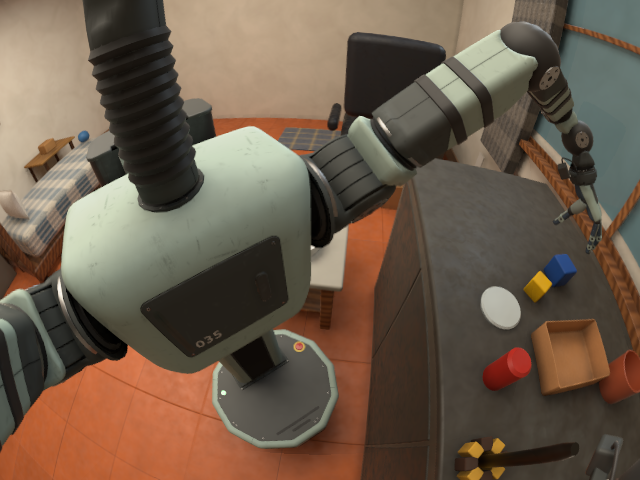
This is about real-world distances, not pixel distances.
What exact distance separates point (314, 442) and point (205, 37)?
3.970 meters

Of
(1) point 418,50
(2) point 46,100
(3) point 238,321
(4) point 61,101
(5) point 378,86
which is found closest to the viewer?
(3) point 238,321

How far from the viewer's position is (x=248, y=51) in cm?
265.0

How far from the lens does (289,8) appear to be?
223.3 centimetres

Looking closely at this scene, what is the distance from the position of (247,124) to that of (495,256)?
128.83 inches

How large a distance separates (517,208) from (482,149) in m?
1.484

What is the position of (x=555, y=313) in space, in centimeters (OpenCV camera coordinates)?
(58.5, 18.3, 48.4)

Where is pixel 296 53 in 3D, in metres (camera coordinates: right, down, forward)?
(-0.271, -2.153, 2.640)

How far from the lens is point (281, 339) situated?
1.102m

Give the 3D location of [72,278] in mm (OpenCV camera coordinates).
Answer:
(-207, 32, 160)

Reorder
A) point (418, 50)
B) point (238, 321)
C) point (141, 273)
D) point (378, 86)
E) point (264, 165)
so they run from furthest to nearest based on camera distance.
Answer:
point (378, 86), point (418, 50), point (238, 321), point (264, 165), point (141, 273)

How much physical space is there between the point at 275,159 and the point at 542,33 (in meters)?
0.339

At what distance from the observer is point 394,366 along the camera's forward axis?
77.7 cm

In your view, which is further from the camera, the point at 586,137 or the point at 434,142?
the point at 586,137

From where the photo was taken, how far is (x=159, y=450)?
2.880 feet

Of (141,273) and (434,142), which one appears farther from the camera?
(434,142)

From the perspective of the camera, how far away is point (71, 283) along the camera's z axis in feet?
0.525

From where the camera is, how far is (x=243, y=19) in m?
2.344

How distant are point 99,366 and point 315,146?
2.652 m

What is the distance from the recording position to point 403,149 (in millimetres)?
273

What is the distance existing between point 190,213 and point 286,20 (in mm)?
3241

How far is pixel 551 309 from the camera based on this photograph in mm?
493

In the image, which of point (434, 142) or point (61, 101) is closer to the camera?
point (434, 142)
